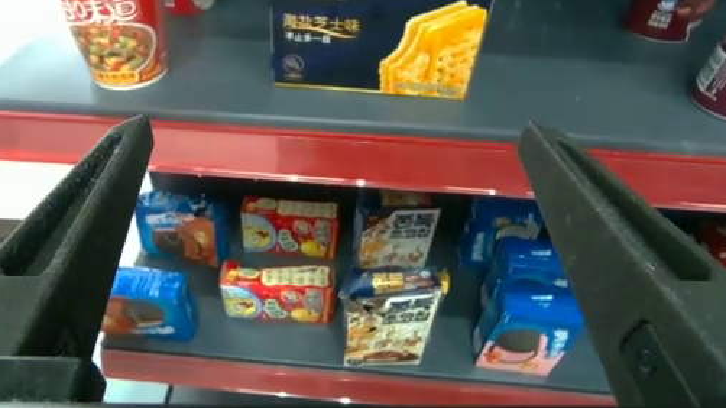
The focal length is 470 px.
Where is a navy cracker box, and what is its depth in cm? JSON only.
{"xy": [379, 12], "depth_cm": 33.3}
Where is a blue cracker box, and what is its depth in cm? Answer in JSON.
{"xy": [151, 301], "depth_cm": 59.3}
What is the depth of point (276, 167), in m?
0.354
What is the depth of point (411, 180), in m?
0.348
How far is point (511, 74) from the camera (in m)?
0.409
